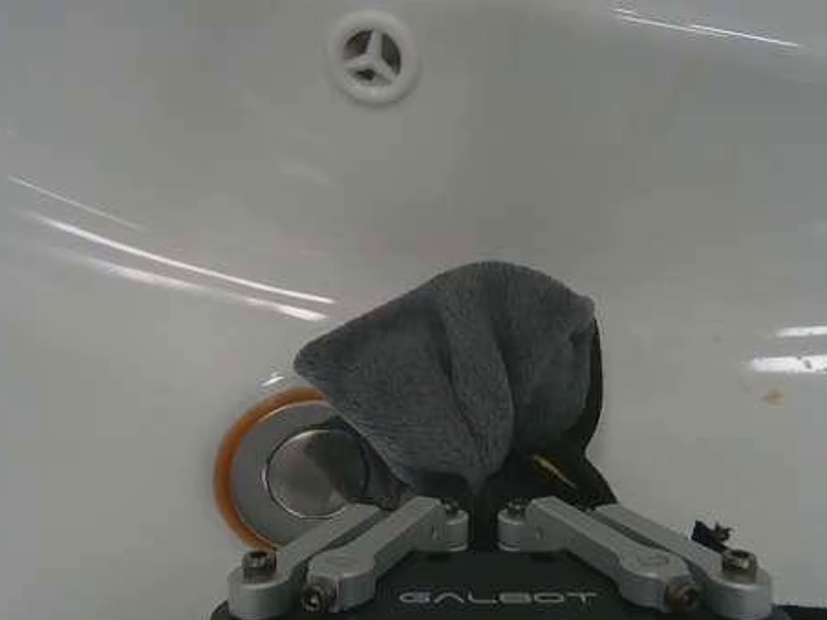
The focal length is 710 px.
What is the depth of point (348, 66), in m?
0.209
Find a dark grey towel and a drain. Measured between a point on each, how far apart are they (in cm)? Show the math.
Dark grey towel: pixel (456, 375), depth ≈ 18.1 cm
Drain: pixel (370, 46), depth ≈ 20.5 cm
Gap in the image plane ≈ 9.7 cm
Depth gap = 20.5 − 18.1 = 2.4 cm
Straight-line distance = √(gap in the image plane² + depth gap²) = √(9.7² + 2.4²) = 10.0 cm
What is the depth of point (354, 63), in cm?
20.8
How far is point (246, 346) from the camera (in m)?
0.243
